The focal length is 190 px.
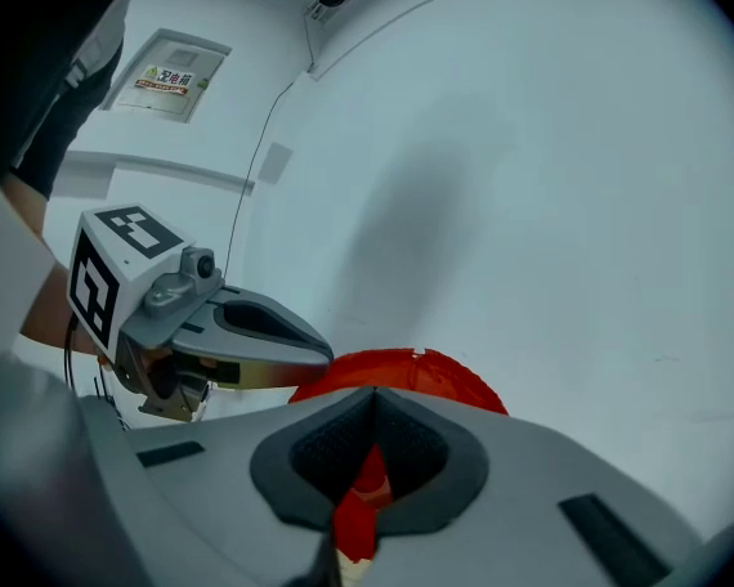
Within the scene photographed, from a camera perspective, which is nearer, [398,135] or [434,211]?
[434,211]

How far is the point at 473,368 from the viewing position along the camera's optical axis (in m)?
0.25

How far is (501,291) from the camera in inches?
9.27

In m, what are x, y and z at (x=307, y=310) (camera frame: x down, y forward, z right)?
(0.051, 0.560, -0.176)

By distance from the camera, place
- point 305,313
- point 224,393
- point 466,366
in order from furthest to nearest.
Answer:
point 224,393, point 305,313, point 466,366

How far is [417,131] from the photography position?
1.077 feet

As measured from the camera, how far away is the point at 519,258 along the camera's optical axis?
0.719 feet

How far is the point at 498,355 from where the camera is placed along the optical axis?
23.3 cm

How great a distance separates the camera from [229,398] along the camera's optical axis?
2.836ft

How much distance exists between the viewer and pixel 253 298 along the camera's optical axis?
6.14 inches

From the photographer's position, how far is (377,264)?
389 millimetres

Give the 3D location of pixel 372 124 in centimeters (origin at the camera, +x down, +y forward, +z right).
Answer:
(-45.1, 41.9, 1.2)

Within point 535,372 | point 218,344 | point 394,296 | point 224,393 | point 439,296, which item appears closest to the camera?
point 218,344

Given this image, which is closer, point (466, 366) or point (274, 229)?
point (466, 366)

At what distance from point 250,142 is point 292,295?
2.685 ft

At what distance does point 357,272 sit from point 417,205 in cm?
18.9

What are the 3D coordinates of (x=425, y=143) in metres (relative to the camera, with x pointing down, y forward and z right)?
(-0.296, 0.317, 0.114)

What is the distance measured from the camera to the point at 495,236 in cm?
24.2

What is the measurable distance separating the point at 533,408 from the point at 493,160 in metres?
0.37

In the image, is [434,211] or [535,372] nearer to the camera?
[535,372]

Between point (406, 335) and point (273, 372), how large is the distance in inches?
10.35

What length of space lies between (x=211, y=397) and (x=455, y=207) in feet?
4.19

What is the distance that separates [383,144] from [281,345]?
484 mm
